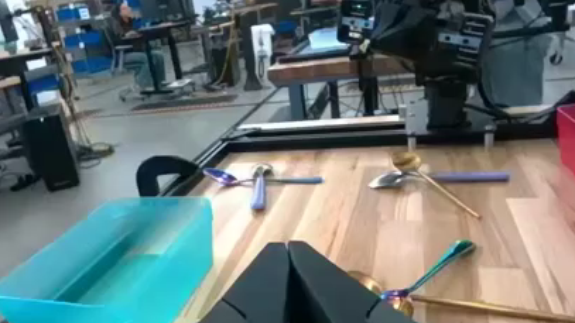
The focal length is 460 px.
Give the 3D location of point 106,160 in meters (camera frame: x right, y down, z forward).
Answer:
(-1.650, -0.014, 4.046)

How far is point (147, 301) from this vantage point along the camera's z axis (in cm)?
33.7

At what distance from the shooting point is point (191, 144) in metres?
4.02

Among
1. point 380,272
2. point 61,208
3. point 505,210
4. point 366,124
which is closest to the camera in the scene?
point 380,272

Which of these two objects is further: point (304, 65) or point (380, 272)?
point (304, 65)

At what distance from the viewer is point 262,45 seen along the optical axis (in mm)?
5103

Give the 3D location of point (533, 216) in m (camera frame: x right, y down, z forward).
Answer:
(0.249, 0.057, 0.484)

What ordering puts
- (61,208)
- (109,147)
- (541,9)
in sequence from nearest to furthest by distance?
1. (541,9)
2. (61,208)
3. (109,147)

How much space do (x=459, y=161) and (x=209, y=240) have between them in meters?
0.38

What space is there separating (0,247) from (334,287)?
316.0cm

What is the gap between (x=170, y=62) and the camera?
5.74 meters

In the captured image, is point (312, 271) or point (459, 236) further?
point (459, 236)

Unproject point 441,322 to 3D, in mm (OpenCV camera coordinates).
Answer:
(115, 121, 348)

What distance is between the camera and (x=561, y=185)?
54.1 cm

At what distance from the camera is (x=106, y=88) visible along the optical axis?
5546mm

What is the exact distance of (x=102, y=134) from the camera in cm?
487.3

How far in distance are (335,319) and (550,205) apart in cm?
51.0

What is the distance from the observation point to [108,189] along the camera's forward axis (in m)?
3.34

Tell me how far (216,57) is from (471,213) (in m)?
5.30

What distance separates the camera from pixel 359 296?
0.08 m

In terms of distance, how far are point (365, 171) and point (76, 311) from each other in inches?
17.42

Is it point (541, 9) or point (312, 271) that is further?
point (541, 9)

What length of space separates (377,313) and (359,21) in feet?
1.89
